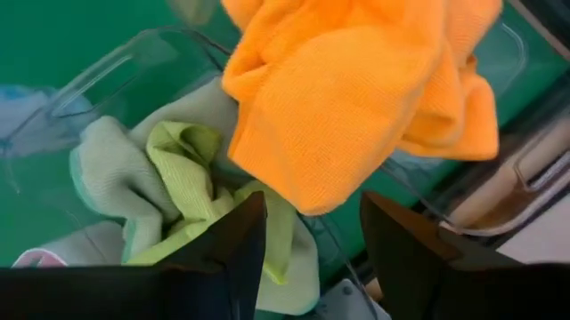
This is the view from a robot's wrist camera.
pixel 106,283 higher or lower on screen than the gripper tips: Lower
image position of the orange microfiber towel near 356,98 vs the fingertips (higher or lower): Higher
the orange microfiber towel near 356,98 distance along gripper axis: 2.0 in
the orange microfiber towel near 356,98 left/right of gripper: Right
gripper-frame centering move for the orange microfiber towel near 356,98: 1.0 in right, 1.3 in up
